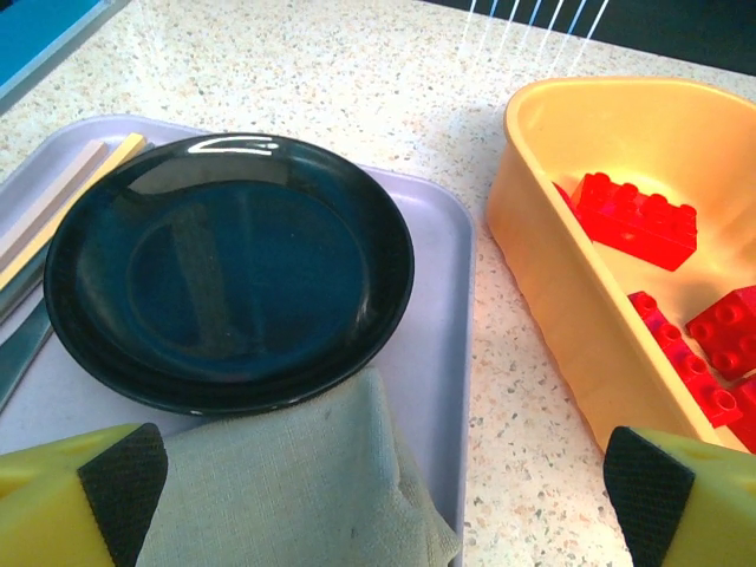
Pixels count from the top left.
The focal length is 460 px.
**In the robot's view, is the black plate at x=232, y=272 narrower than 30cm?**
yes

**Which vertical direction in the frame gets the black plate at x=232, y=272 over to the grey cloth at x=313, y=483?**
down

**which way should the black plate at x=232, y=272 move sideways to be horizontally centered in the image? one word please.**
right

